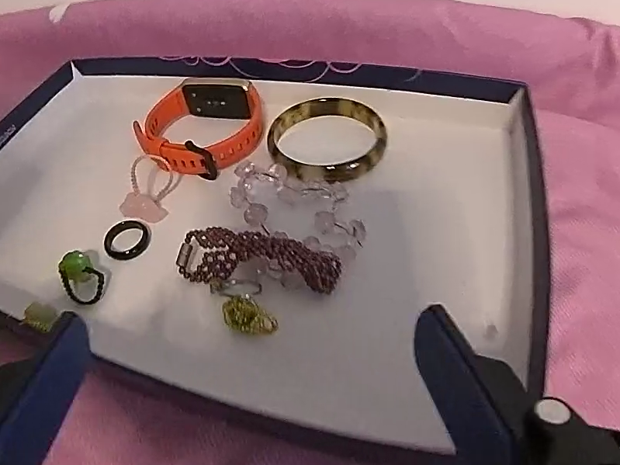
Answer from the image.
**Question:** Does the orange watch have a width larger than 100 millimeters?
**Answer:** No.

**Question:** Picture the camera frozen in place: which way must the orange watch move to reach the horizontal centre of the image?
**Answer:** Right.

